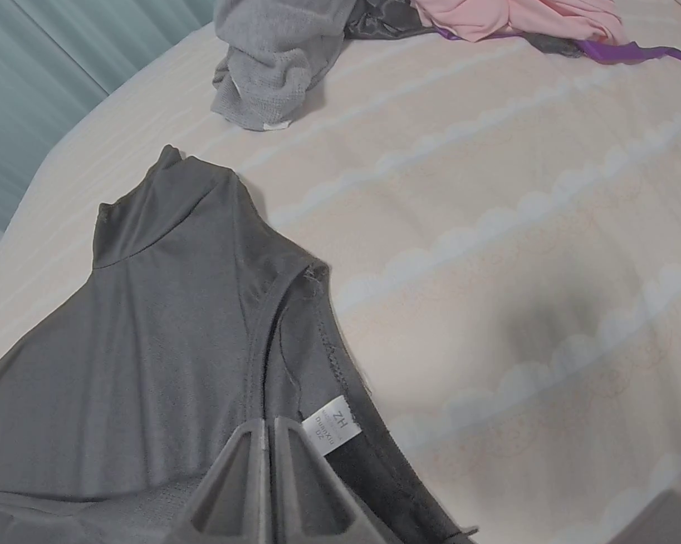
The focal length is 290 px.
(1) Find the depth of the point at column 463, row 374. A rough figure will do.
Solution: 13 cm
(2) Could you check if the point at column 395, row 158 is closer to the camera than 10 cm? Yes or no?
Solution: No
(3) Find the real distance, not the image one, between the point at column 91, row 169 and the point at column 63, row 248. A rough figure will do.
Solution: 21 cm
